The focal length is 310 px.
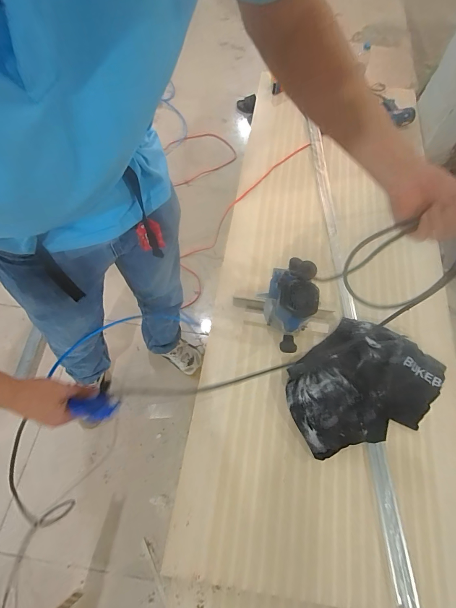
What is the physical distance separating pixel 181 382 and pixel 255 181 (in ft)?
3.041

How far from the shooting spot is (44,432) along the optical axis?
1.119 metres

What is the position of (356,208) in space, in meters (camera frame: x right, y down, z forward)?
(0.565, -0.418, 1.327)

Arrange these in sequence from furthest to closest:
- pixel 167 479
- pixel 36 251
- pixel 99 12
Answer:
1. pixel 167 479
2. pixel 36 251
3. pixel 99 12

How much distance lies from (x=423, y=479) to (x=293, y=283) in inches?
26.78

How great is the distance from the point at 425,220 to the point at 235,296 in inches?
28.68

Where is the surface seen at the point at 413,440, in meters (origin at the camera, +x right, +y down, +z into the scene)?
(0.557, 0.410, 0.904)

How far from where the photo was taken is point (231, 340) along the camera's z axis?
104.0 cm

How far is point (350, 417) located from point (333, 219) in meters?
0.797

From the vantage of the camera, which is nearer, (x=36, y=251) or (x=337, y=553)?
(x=36, y=251)

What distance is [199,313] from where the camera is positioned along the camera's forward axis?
1.363 meters

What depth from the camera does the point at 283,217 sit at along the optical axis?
1282 mm

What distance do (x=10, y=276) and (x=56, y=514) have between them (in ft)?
2.415

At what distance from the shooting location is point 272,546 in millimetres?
805

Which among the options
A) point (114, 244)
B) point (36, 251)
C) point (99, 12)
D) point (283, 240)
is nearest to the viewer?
point (99, 12)

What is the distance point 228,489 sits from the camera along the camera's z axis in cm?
86.4

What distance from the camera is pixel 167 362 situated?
1251 mm

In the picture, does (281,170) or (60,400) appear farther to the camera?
(281,170)

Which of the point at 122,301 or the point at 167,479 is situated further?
the point at 122,301

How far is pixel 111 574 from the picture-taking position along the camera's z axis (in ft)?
3.235

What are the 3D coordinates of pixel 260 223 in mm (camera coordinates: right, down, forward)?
(136, -332, 1266)

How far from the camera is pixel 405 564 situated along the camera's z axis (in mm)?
779

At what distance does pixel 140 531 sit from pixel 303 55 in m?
1.301
